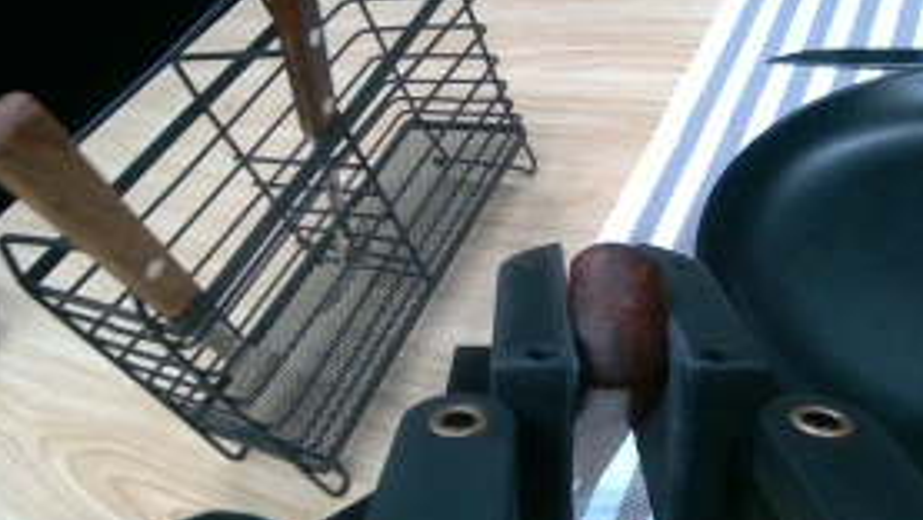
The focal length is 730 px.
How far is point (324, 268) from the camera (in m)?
0.407
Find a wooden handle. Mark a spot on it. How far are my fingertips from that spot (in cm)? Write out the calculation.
Where the fingertips would meet: at (582, 318), depth ≈ 11.2 cm
Wooden handle: at (618, 315), depth ≈ 8.7 cm
Forward = object depth − fingertip depth = 8.7 − 11.2 = -2.5 cm
Right of the fingertips ≈ 0.2 cm
Down from the fingertips ≈ -0.2 cm
Straight-line distance = √(forward² + right² + down²) = √((-2.5)² + 0.2² + (-0.2)²) = 2.5 cm
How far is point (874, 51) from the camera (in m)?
0.386
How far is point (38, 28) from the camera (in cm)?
126.7
